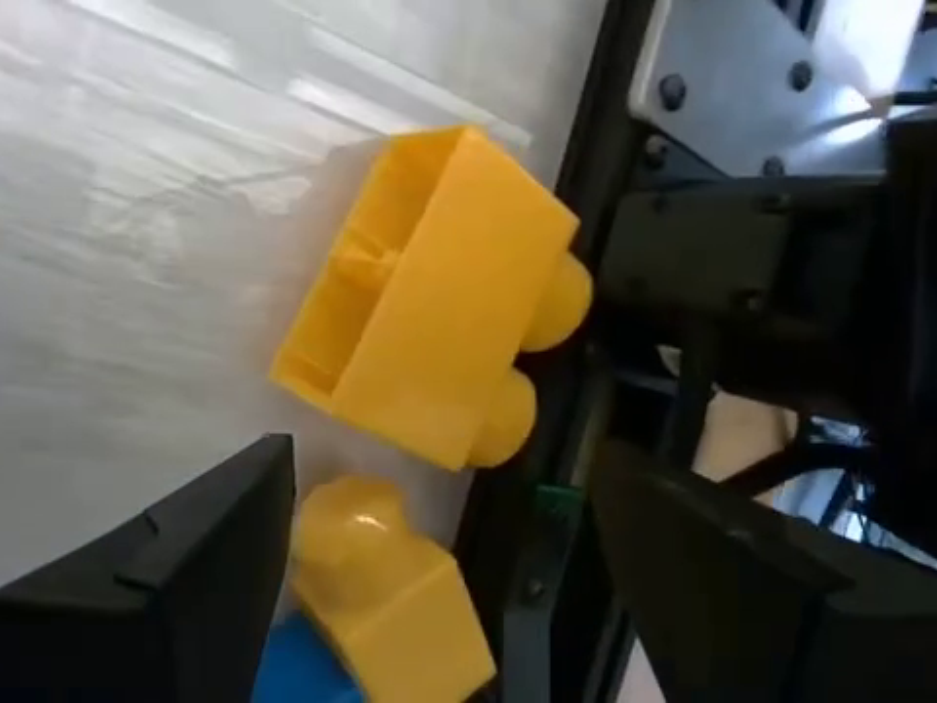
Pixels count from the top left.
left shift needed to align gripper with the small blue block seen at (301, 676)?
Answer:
yes
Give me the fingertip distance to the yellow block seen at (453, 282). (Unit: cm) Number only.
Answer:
4.3
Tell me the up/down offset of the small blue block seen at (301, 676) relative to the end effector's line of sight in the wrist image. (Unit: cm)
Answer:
6.5 down
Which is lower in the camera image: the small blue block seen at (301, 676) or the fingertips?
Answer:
the small blue block seen at (301, 676)
